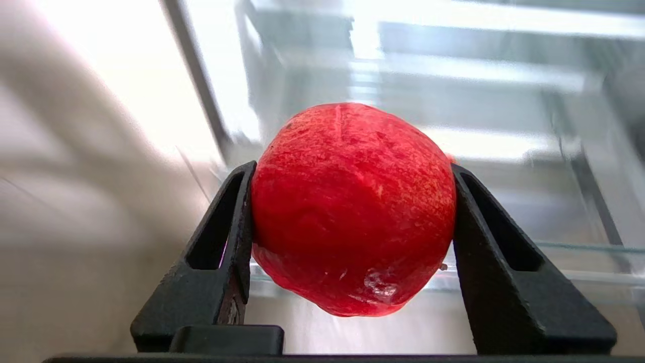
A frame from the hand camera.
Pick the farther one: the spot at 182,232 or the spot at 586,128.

spot at 182,232

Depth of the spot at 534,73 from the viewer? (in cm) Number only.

48.1

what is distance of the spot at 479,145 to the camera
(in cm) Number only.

48.1

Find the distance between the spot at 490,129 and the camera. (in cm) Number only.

46.5

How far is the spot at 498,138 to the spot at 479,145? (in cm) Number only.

2.6

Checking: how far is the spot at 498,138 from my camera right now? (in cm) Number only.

46.8

